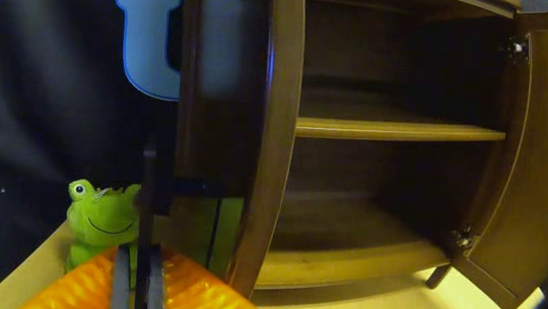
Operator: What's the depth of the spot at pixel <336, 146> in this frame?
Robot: 819 mm
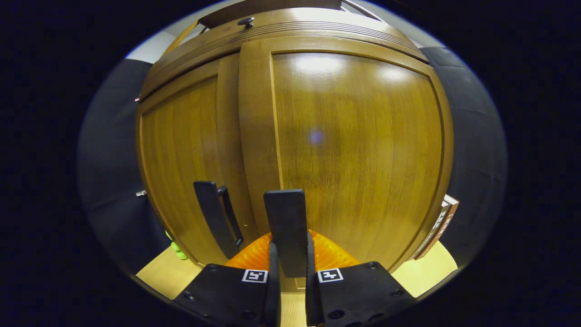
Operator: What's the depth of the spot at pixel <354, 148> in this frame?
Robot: 125 mm
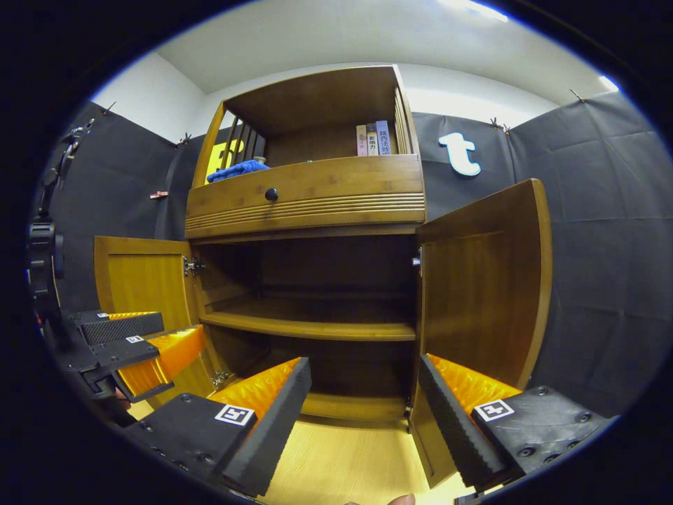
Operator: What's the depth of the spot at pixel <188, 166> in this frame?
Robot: 919 mm
